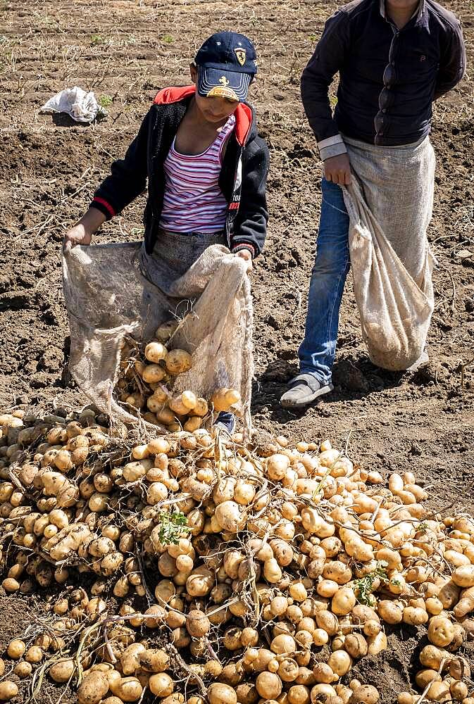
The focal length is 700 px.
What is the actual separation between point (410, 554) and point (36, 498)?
4.70 ft

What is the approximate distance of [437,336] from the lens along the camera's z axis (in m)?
4.56

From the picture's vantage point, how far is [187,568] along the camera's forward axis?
2.40 metres

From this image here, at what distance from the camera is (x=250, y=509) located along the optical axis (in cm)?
247

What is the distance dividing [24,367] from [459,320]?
111 inches

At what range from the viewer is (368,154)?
376cm

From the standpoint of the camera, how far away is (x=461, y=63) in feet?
11.9

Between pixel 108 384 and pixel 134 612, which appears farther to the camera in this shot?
pixel 108 384

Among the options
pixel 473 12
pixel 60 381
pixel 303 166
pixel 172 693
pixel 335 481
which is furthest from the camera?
pixel 473 12

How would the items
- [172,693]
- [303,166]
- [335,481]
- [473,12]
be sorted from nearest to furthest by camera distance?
[172,693], [335,481], [303,166], [473,12]

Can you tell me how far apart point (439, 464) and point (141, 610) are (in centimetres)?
175

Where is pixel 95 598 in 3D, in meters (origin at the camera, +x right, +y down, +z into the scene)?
(-0.49, 0.85, 2.43)

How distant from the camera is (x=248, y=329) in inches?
115

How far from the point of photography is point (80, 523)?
8.46 ft

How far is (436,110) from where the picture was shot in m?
6.41

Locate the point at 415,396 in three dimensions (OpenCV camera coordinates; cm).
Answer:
(104, 26, 407)

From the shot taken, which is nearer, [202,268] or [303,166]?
[202,268]

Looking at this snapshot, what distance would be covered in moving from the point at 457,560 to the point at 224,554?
2.97 feet

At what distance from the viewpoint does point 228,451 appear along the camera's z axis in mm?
2727

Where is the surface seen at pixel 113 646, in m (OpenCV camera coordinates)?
(-0.41, 0.98, 2.32)

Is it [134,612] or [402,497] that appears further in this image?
[402,497]

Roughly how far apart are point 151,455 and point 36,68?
575 cm

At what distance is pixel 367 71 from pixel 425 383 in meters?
1.78
